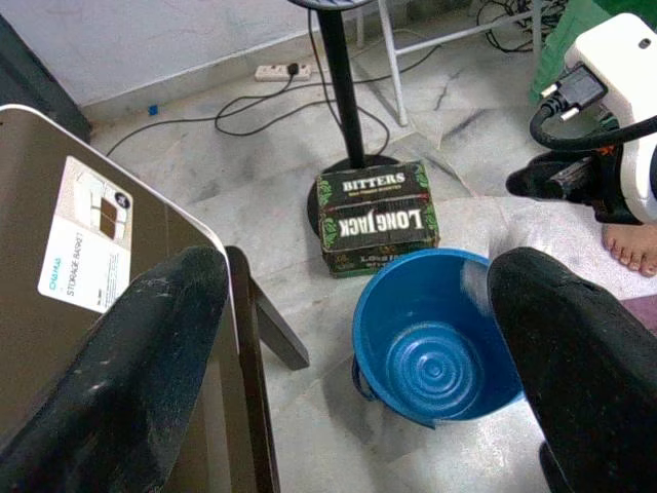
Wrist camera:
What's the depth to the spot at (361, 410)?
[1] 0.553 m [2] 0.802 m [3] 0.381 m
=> [2] 0.802 m
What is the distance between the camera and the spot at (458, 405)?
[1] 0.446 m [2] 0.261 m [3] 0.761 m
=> [3] 0.761 m
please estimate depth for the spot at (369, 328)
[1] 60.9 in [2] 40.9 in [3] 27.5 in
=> [3] 27.5 in
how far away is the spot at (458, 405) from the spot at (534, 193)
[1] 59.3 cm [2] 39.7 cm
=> [1] 59.3 cm
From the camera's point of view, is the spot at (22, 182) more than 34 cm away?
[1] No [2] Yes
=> [1] No
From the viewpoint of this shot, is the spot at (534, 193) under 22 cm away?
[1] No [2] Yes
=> [1] No
